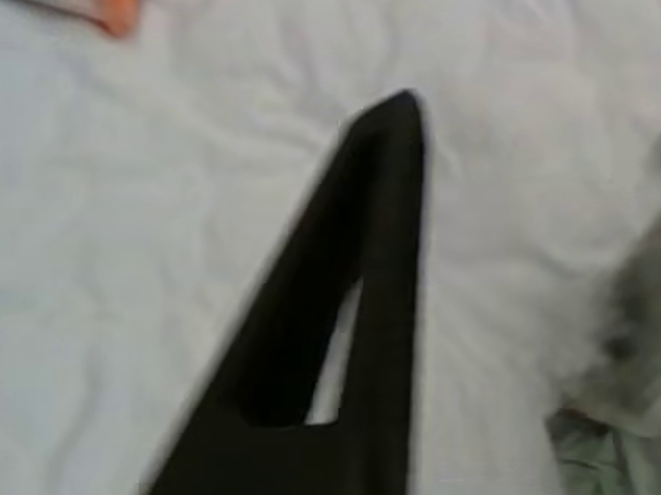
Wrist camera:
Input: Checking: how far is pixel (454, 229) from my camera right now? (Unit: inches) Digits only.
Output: 22.1
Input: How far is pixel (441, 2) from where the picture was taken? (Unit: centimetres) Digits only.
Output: 63.1
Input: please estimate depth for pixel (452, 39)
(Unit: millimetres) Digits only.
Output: 618
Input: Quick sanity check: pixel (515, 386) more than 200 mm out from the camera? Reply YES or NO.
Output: YES
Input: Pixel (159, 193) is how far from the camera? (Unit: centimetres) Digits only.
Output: 56.3
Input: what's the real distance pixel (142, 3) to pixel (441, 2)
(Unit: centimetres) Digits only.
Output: 17.9
